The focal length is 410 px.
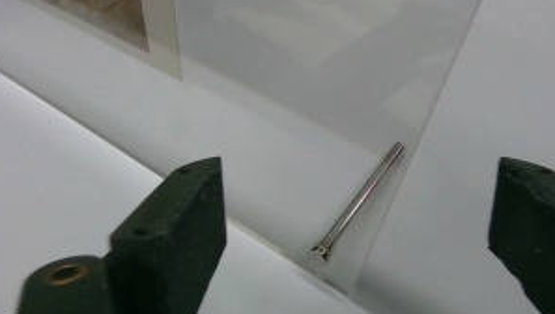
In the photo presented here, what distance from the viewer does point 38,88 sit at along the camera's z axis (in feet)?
0.673

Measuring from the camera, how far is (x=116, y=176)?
173 millimetres

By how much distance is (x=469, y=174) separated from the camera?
0.535ft

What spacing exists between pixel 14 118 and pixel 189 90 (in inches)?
3.01

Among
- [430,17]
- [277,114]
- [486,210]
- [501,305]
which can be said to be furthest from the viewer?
[430,17]

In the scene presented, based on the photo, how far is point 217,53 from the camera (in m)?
0.212

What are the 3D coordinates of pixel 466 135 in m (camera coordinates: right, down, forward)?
(0.085, -0.010, 0.174)

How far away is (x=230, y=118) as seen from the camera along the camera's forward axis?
18.7 cm

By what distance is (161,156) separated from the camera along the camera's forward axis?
0.179m

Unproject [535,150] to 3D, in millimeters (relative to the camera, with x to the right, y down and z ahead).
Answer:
(115, -3, 168)

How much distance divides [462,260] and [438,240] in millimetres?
11

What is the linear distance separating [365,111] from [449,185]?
51 millimetres

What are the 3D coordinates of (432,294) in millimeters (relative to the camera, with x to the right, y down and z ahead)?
(55, 48, 137)

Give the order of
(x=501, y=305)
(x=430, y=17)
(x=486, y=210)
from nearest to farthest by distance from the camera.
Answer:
(x=501, y=305) < (x=486, y=210) < (x=430, y=17)

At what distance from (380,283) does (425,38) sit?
5.44 inches

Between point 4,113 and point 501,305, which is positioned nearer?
point 501,305

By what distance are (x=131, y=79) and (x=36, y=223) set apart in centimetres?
7.8

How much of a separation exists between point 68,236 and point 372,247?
113 millimetres

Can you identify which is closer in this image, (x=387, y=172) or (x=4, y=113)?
(x=387, y=172)

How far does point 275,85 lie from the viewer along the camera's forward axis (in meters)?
0.198

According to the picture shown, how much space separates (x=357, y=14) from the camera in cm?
22.7

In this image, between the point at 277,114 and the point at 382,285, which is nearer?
the point at 382,285

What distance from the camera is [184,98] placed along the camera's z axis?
7.73 inches
